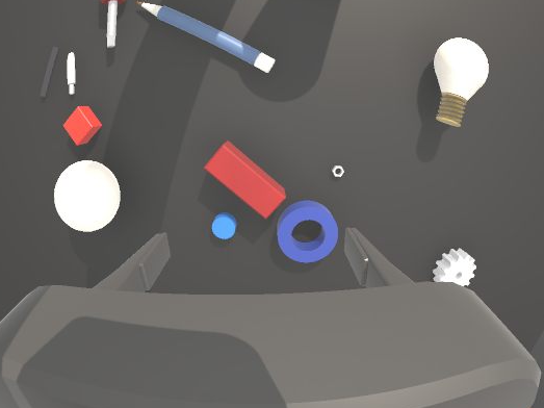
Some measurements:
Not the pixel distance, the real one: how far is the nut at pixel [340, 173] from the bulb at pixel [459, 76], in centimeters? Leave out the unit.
14.4
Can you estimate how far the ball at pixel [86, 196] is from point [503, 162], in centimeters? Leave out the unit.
43.4
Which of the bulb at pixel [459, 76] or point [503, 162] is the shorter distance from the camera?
bulb at pixel [459, 76]
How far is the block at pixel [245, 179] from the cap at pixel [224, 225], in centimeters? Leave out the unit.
5.8
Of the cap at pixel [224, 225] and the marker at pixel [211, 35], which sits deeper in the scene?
cap
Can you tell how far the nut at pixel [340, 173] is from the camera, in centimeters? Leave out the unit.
27.5
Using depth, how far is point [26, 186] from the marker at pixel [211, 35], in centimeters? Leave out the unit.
27.8
